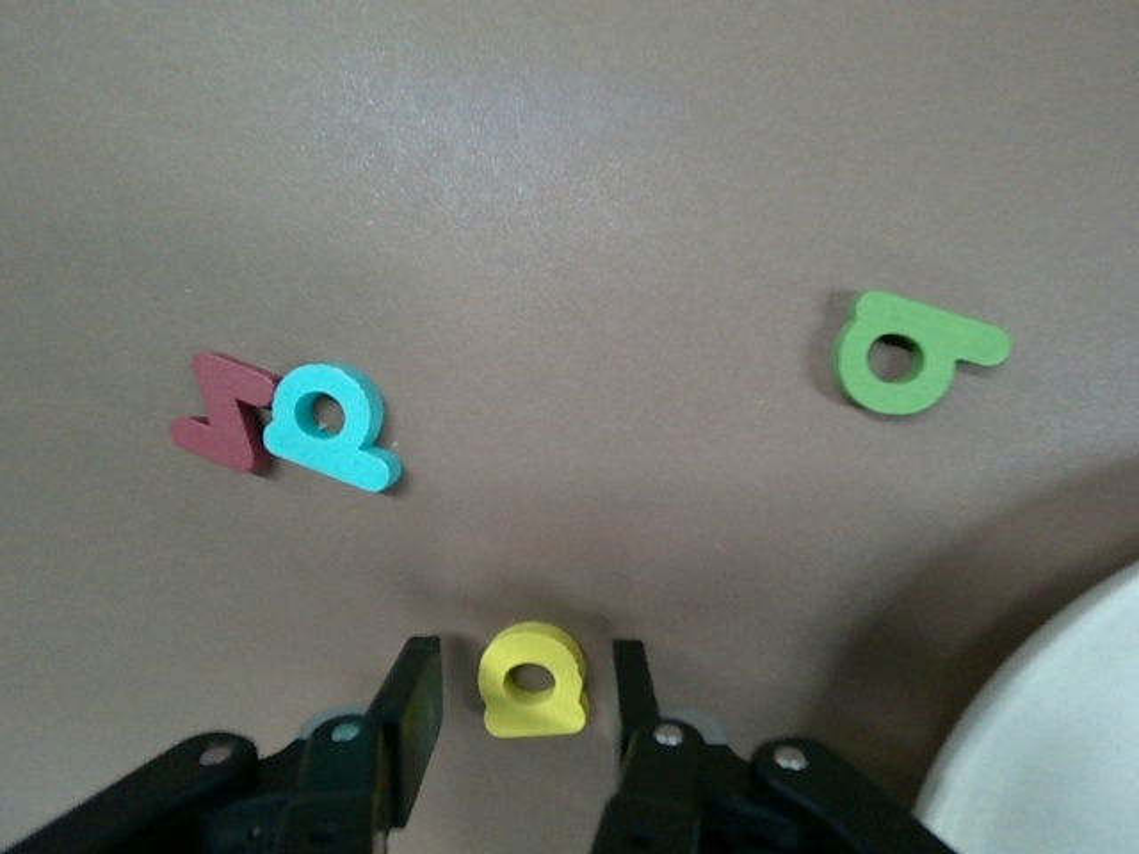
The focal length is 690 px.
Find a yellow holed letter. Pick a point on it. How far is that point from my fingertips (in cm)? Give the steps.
Where the fingertips would meet: pixel (528, 680), depth ≈ 16.4 cm
Yellow holed letter: pixel (520, 712), depth ≈ 16.0 cm
Forward = object depth - fingertip depth = 16.0 - 16.4 = -0.4 cm
Right of the fingertips ≈ -0.2 cm
Down from the fingertips ≈ 0.6 cm
Total distance = √(forward² + right² + down²) = √((-0.4)² + (-0.2)² + 0.6²) = 0.7 cm
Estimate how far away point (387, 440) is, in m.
0.164
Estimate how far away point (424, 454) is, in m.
0.164
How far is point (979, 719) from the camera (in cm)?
13.0
